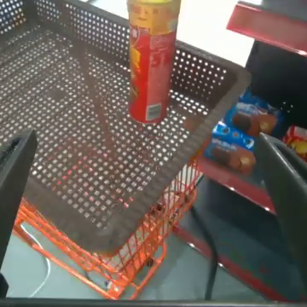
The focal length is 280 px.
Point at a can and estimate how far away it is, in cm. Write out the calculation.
Pixel: (150, 59)
Edges: (129, 61), (171, 61)
Span in pixels = 171 - 129 = 42 px
Real span ≈ 5.5 cm
Distance = focal length × real span / span in pixels = 280 × 5.5 / 42 = 36.7 cm
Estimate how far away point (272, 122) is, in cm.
73.3
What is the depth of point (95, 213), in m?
0.376
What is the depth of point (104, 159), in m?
0.423
